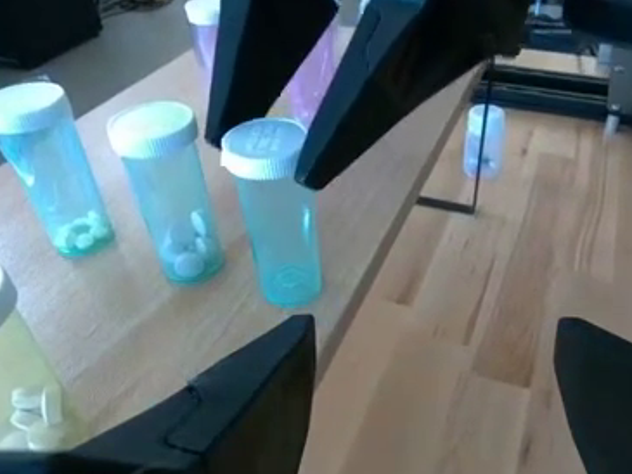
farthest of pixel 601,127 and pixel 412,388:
Pixel 601,127.
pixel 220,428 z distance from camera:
2.5in.
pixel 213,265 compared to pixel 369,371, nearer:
Pixel 213,265.
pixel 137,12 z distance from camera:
140.2in.
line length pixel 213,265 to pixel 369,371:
6.6in.
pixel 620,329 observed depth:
13.8in.
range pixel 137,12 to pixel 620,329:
146.7in.
